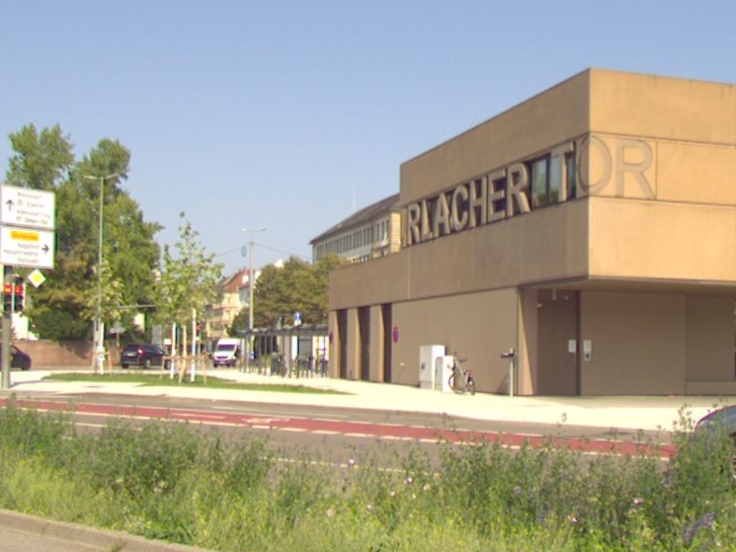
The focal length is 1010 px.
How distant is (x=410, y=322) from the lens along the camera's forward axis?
111ft

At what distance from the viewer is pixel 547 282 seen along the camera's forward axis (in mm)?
24624

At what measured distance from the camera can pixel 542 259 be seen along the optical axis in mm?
25012

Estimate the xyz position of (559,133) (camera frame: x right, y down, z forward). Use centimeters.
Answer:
(463, -333, 2442)

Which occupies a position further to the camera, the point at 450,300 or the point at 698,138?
the point at 450,300

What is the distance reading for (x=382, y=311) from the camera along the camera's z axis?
122ft

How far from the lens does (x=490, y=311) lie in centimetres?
2776

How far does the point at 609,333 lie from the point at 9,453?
20.7m

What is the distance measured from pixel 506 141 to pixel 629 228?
17.1ft

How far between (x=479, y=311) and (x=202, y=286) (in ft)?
37.6

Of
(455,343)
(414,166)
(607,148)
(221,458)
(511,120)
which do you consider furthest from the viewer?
(414,166)

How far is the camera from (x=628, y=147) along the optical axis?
2344 cm

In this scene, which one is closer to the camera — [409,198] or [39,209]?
[39,209]

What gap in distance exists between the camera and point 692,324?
28.4m

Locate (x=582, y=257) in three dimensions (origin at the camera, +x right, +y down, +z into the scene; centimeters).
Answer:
(494, -39, 2309)

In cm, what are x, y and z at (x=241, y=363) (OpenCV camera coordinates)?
(-937, 632, 7546)

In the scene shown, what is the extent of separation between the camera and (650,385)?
2719 centimetres

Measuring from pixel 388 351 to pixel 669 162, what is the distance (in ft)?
50.9

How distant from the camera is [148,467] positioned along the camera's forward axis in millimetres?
7829

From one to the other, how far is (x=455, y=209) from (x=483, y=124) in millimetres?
3004

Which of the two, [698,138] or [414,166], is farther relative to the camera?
[414,166]

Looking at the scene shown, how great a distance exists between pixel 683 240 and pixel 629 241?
149cm

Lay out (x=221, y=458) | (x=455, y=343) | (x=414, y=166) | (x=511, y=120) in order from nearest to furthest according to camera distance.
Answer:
(x=221, y=458), (x=511, y=120), (x=455, y=343), (x=414, y=166)
